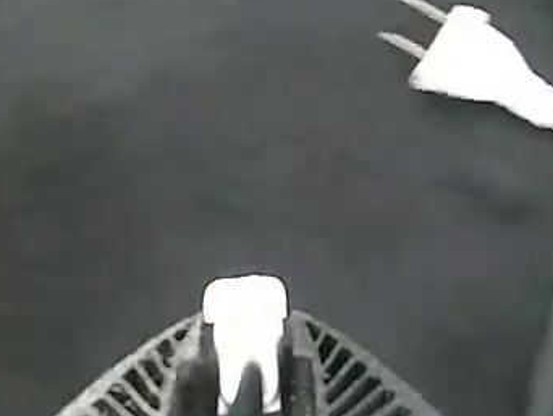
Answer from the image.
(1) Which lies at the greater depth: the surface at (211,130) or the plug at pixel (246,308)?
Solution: The surface at (211,130)
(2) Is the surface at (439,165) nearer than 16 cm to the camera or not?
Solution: No
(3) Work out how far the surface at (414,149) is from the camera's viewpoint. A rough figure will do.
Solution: 8 in
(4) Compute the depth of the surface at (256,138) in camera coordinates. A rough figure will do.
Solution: 8 in
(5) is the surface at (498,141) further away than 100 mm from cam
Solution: Yes
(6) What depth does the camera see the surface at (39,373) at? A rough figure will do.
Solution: 8 in
